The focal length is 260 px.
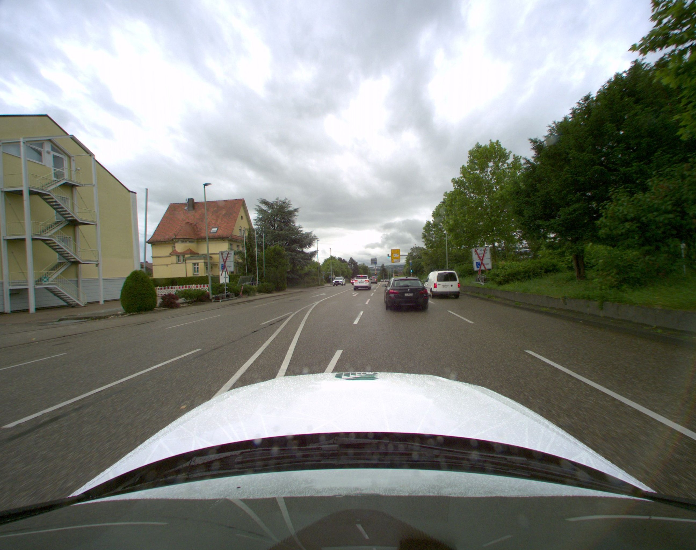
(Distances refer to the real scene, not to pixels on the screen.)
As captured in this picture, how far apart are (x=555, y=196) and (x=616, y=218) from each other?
331 centimetres

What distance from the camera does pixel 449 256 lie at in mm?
28481

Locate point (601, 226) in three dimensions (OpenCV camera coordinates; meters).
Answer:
(7.17, -1.33, 7.50)

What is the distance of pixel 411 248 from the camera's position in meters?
62.5

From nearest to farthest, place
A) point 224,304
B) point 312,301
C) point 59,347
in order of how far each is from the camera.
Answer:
1. point 59,347
2. point 312,301
3. point 224,304

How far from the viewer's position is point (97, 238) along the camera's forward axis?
922 inches

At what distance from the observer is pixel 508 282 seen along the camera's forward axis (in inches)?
605

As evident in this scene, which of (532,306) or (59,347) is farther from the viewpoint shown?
(532,306)

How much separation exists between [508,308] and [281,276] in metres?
25.4

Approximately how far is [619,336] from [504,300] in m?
8.06

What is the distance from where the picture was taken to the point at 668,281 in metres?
7.16

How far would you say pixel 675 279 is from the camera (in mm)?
6815

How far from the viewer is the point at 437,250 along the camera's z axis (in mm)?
32903

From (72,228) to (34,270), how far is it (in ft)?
18.5

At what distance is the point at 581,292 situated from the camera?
29.1 ft

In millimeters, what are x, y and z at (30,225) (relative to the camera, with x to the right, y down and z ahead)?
(-21410, -3135, 17276)

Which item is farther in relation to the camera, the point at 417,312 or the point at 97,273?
the point at 97,273

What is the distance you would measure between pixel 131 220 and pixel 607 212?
118ft

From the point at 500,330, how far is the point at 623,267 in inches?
195

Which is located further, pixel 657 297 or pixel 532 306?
pixel 532 306

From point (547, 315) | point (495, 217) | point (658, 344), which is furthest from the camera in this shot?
point (495, 217)

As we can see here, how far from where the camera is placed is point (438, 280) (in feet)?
53.2

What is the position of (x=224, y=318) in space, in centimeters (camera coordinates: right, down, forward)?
(-530, 184, 1074)
